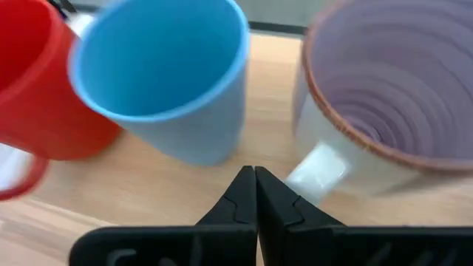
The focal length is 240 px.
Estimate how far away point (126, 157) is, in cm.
20.4
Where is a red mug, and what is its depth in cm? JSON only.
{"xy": [52, 126], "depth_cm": 15.1}
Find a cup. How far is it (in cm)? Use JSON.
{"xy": [158, 58], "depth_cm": 14.8}
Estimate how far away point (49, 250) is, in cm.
17.9
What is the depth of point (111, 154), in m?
0.206
